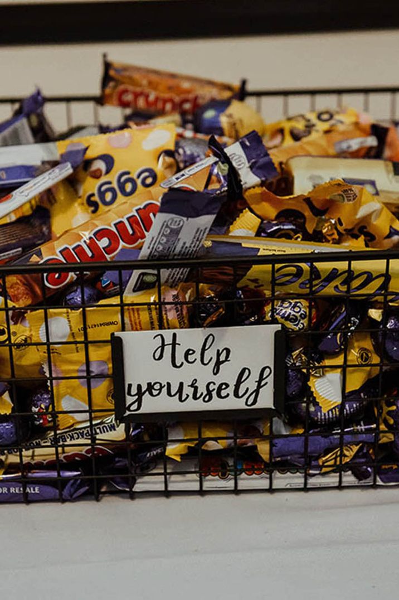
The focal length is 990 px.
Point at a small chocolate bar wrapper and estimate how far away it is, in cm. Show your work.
Pixel: (159, 88)
Edges: (102, 84), (237, 92)
Span in pixels = sqrt((237 - 102)^2 + (92 - 84)^2) = 135 px
Physical span ≈ 14.6 cm
Depth = focal length * physical span / span in pixels = 990 * 14.6 / 135 = 107.1 cm
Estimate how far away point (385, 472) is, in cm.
71.0
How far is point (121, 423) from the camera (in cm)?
68.9
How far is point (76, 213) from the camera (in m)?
0.80
